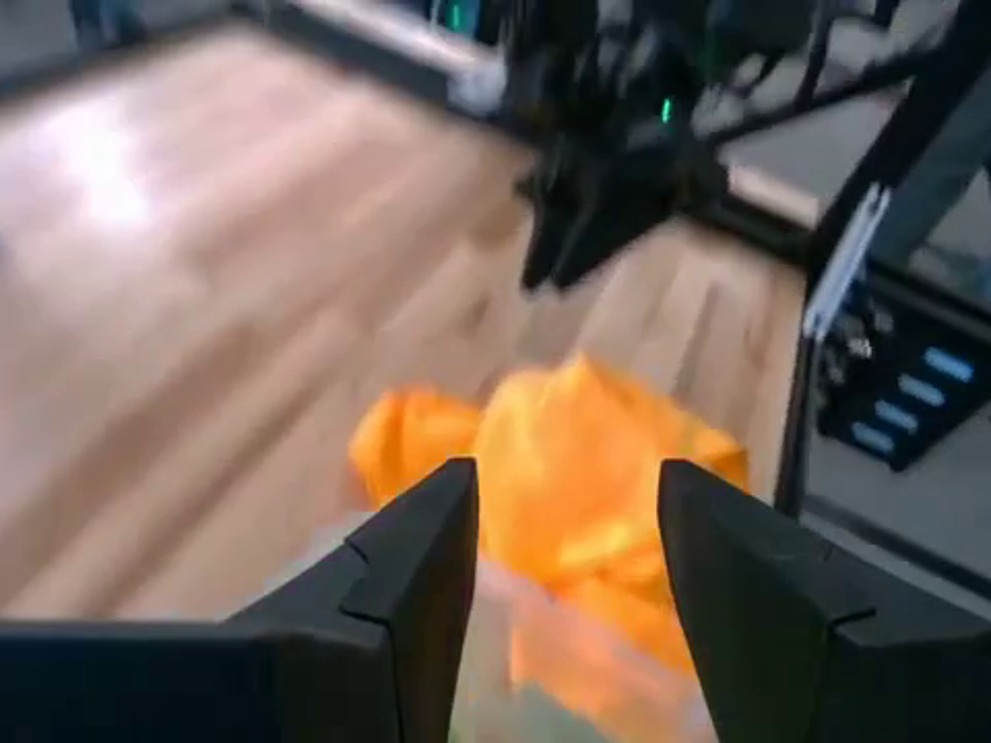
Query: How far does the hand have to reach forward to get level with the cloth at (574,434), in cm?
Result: approximately 28.0 centimetres
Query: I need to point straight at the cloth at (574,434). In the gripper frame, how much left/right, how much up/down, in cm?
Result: right by 2.5 centimetres, down by 11.9 centimetres
